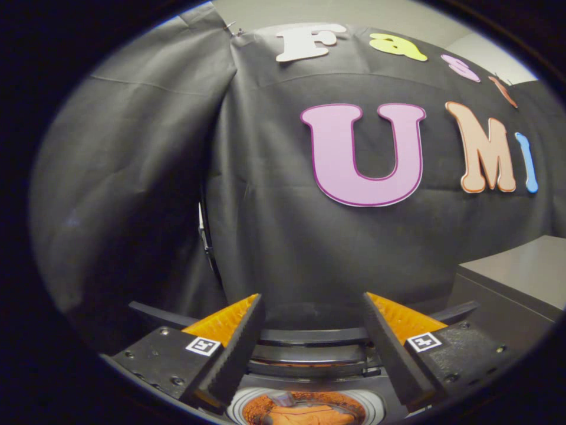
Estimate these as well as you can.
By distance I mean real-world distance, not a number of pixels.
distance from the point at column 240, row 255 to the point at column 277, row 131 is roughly 34.7 cm
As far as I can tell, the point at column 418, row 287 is 37.8 cm from the camera.
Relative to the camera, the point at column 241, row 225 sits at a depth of 41.7 cm.
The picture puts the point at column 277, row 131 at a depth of 44.8 cm.
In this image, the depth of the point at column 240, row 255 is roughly 40.5 cm.
